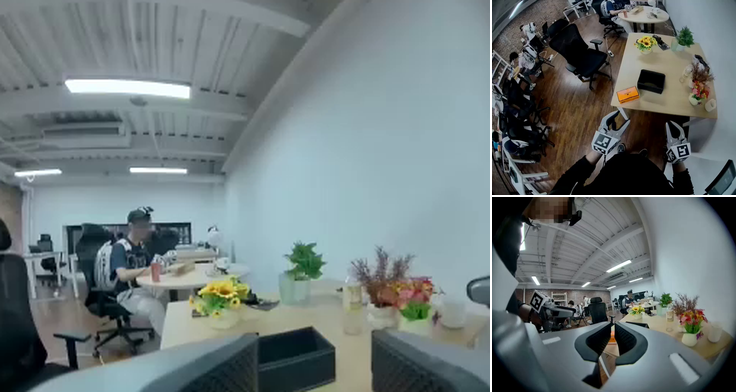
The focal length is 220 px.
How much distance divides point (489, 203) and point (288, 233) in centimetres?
183.8

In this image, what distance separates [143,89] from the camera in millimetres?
2147

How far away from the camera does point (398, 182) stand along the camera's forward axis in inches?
36.90

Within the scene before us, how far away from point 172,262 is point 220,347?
83.90 inches

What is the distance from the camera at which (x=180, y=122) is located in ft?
14.786

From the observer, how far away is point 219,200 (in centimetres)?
623.0

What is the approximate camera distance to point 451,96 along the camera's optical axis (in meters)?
0.650

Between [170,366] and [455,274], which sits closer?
[170,366]

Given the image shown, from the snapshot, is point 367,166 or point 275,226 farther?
point 275,226

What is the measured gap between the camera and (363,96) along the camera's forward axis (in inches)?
48.35

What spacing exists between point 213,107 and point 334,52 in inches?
87.47

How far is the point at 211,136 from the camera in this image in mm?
5219

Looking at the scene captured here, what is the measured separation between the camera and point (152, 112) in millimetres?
3913

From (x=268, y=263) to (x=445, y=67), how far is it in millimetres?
2678

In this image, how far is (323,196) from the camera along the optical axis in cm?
163.3

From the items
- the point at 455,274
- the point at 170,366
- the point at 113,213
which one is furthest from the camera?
the point at 113,213

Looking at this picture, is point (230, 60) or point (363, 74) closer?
point (363, 74)

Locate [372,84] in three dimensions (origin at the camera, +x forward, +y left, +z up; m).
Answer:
(1.152, -0.735, 0.732)

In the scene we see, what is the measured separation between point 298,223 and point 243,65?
7.427ft

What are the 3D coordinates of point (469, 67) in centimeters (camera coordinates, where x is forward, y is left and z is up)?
(55.7, -87.4, 61.6)

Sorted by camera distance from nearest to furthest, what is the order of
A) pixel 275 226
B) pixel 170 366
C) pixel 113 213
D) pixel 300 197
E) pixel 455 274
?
pixel 170 366 → pixel 455 274 → pixel 300 197 → pixel 275 226 → pixel 113 213

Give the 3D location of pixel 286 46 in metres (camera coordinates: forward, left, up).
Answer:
(2.314, -0.377, 1.730)

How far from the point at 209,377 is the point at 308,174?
1.915 m
